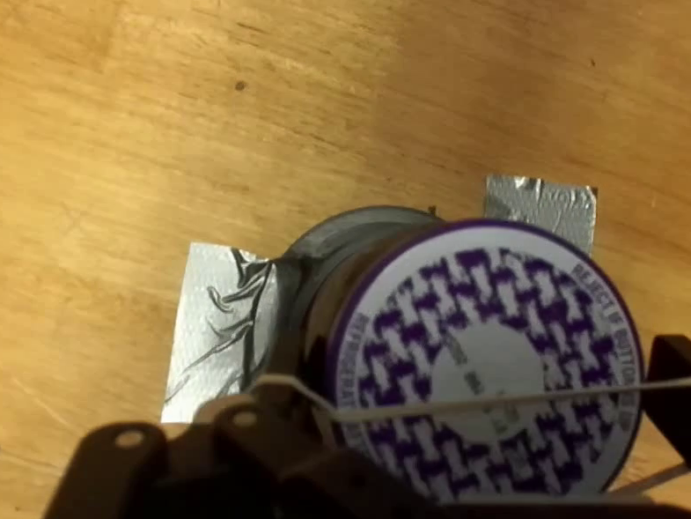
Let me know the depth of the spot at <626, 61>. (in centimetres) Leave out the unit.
27.5
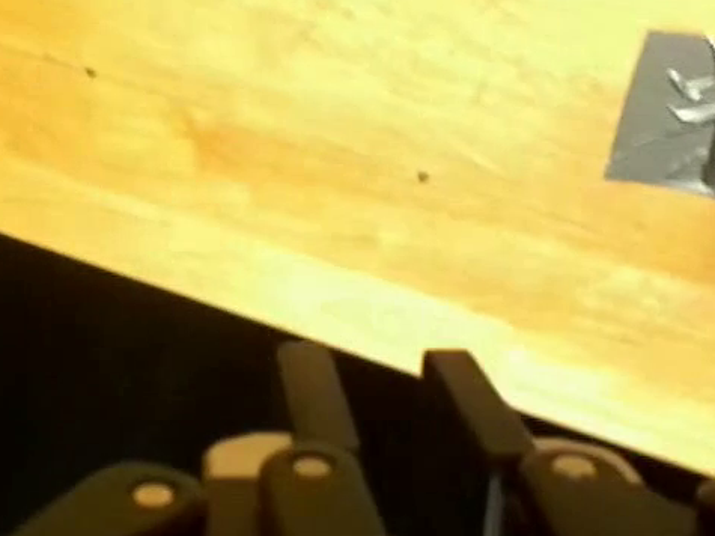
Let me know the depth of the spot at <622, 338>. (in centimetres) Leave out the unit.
47.7
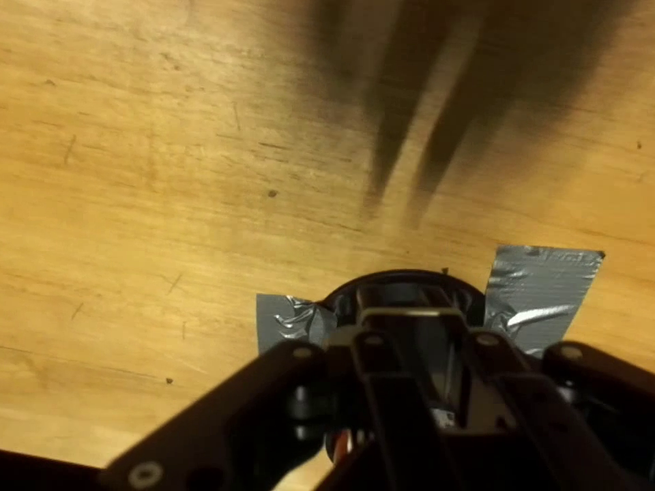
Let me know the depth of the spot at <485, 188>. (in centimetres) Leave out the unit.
22.0
